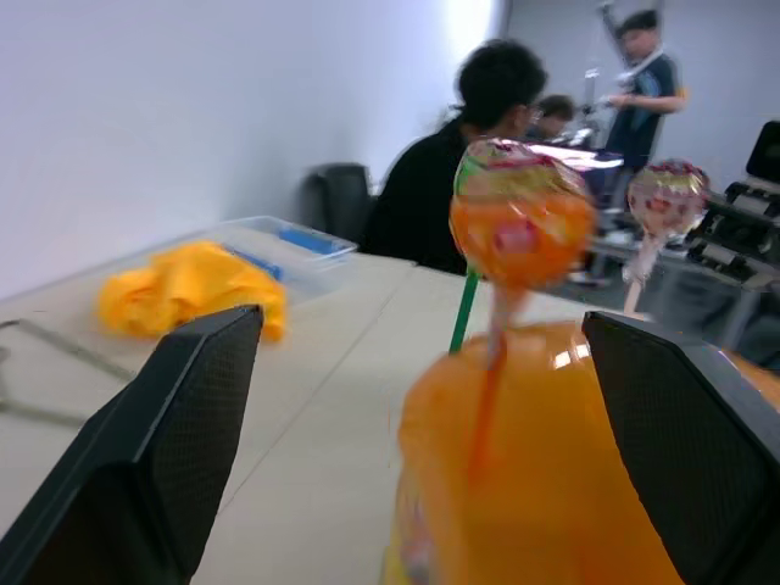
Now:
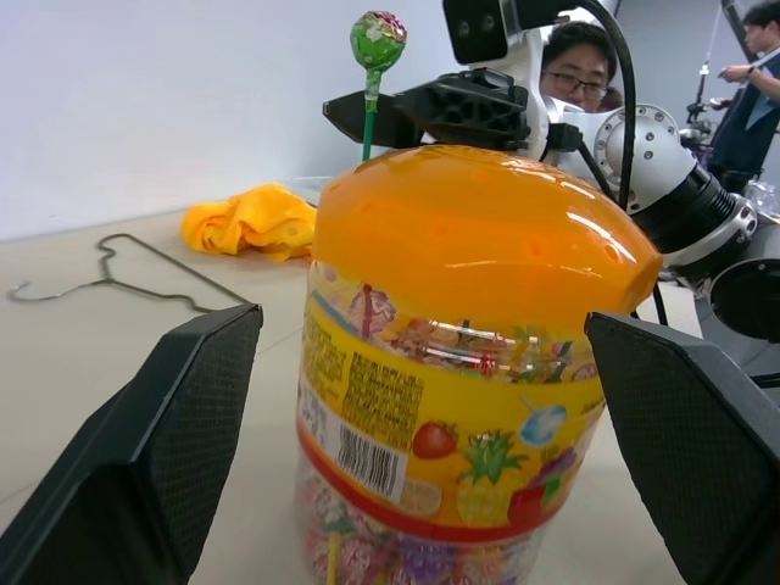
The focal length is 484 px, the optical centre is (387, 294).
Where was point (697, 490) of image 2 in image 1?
on the gripper
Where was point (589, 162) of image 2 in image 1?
hidden
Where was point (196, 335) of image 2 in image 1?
on the gripper
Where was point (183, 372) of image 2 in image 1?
on the gripper
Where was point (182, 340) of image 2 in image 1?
on the gripper
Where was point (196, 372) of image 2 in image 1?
on the gripper
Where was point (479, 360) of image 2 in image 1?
out of view
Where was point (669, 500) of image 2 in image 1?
on the gripper
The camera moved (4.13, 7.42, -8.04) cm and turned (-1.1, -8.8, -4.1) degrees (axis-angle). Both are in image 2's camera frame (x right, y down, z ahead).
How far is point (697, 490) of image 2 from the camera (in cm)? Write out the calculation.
In image 1: it moves with the camera, so can't triangulate
Estimated depth ≈ 6.6 cm
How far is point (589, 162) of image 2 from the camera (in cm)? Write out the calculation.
In image 1: hidden, so can't triangulate
Estimated depth ≈ 30.0 cm
